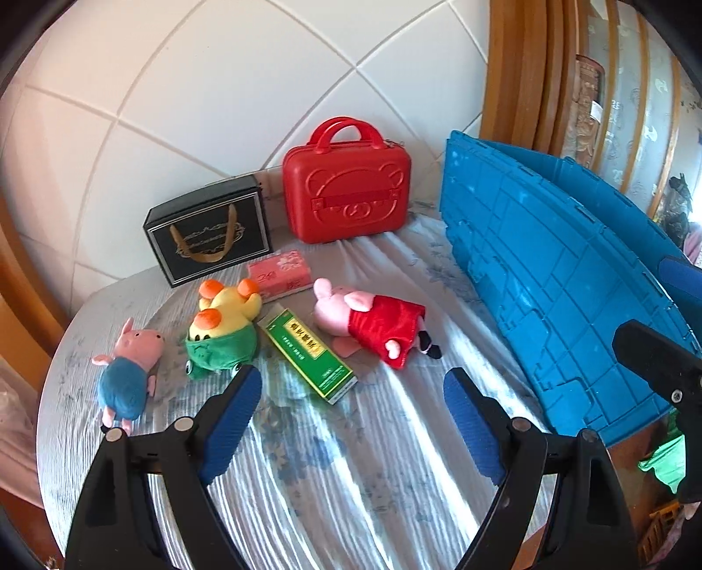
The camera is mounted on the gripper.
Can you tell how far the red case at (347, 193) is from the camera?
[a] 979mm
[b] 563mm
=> [b]
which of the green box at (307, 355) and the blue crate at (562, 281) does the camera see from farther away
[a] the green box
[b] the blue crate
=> [a]
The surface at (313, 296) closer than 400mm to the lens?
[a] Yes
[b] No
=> [b]
